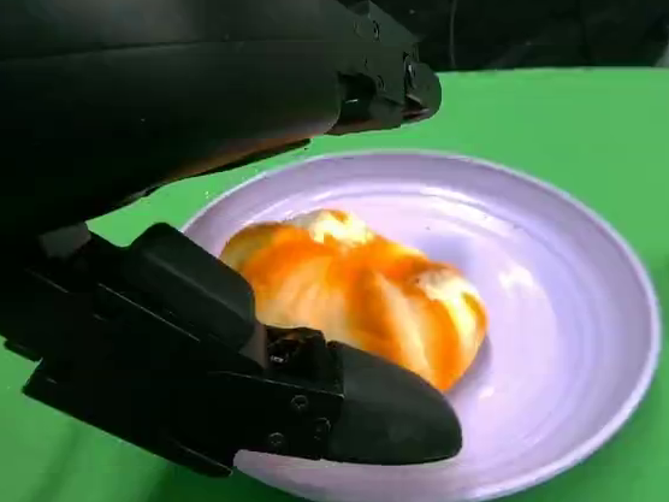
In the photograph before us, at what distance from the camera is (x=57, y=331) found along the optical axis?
0.083m

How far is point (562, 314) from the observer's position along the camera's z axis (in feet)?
0.631

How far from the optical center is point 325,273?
0.528ft

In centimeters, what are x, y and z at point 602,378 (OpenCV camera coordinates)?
(9.3, 4.5, 16.0)

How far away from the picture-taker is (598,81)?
437 millimetres

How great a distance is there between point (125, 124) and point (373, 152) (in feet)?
0.720

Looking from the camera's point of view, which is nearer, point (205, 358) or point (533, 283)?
point (205, 358)

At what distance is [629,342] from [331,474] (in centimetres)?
11.4

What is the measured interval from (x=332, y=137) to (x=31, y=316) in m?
0.300

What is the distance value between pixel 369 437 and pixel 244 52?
78 mm

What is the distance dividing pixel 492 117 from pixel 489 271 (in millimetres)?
206

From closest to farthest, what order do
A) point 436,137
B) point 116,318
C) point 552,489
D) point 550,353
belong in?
1. point 116,318
2. point 552,489
3. point 550,353
4. point 436,137

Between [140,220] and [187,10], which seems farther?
[140,220]

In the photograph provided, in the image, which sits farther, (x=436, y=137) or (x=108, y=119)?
(x=436, y=137)

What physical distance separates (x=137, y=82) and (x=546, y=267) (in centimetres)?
19.9

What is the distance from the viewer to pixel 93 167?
62 millimetres

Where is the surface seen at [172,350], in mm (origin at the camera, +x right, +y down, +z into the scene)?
(-30, 18, 87)

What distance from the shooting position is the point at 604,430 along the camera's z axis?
0.130 meters

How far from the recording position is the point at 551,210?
231 mm

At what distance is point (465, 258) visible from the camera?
0.745ft

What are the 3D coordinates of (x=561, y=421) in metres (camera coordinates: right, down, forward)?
(0.075, 0.056, 0.152)

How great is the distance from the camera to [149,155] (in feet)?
0.216

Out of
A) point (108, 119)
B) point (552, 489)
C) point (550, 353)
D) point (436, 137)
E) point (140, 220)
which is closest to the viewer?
point (108, 119)
